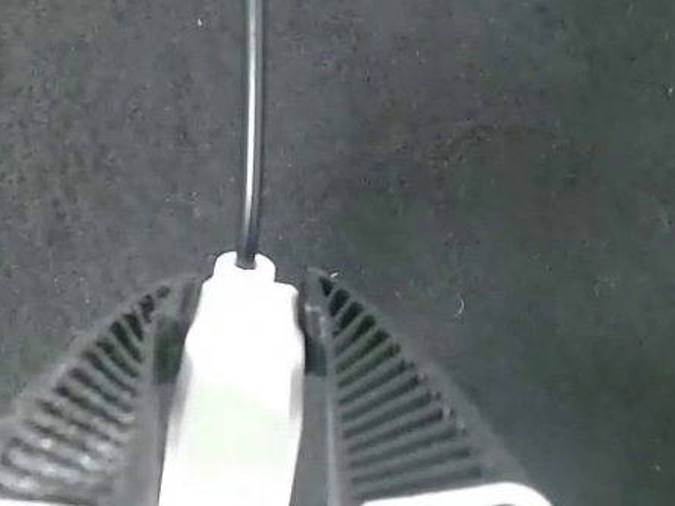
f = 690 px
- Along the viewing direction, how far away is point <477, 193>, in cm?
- 18.7 cm
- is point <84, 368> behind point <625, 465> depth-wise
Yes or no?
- no
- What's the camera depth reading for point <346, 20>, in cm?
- 18.9 cm
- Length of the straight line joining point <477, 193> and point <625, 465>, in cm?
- 7.7 cm
